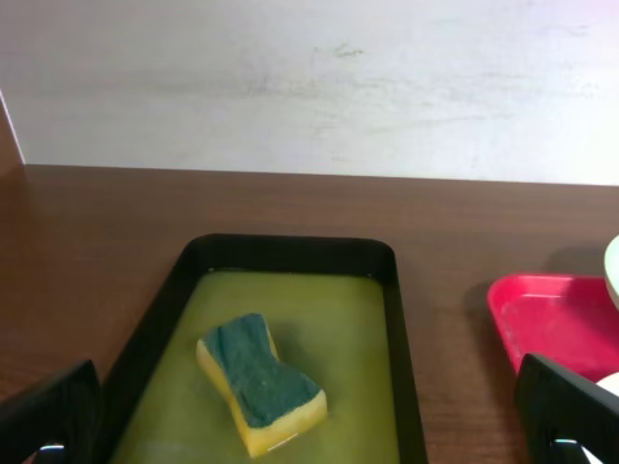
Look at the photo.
(1) What is the forward (approach-axis) distance from the jaw tips to the tray located at (561, 321)?
Solution: 210 mm
